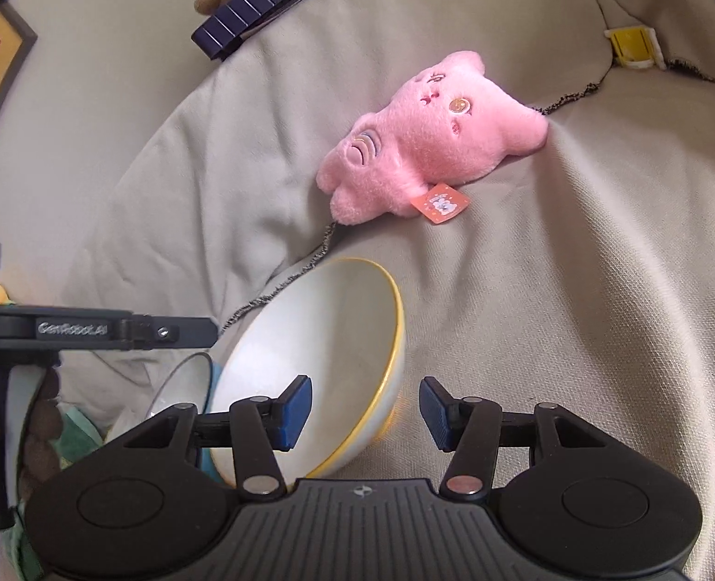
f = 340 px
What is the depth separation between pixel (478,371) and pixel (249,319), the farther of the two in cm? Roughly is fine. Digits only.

26

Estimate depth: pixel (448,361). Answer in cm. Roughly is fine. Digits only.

20

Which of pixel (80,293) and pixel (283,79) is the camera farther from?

pixel (80,293)

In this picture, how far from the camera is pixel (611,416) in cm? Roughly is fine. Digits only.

12

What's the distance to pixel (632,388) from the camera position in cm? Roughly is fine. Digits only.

11

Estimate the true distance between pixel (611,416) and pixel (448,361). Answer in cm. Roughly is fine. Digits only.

10

